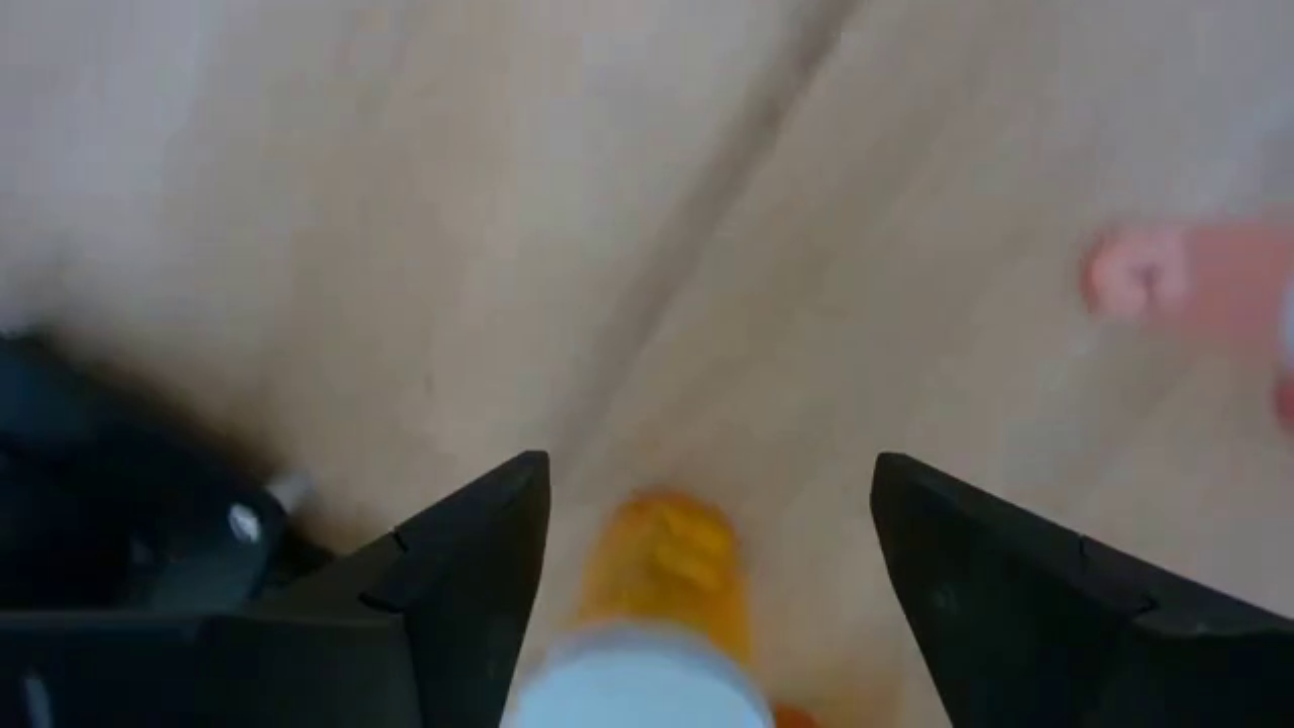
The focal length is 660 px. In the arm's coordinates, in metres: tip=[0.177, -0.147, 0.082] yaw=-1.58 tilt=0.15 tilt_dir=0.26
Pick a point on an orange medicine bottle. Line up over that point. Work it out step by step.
Orange medicine bottle: at (658, 563)
Spot straight below the gripper: (704, 408)
Offset right in the picture: about -0.011 m
Offset up in the picture: about -0.027 m
Picture right, in the arm's axes = (cos(yaw), sin(yaw)) = (cos(-1.58), sin(-1.58)) = (-0.009, -1.000)
Picture up, in the arm's axes = (-sin(yaw), cos(yaw)) = (1.000, -0.009)
Move = offset right * picture right + offset up * picture up = -0.011 * (-0.009, -1.000) + (-0.027) * (1.000, -0.009) = (-0.027, 0.011) m
Target = tip + move = (0.177, -0.147) + (-0.027, 0.011) = (0.150, -0.136) m
Distance to move = sqrt((-0.027)^2 + 0.011^2) = 0.029 m
Lined up to begin with (within 0.02 m)? 0.029 >= 0.02, so no
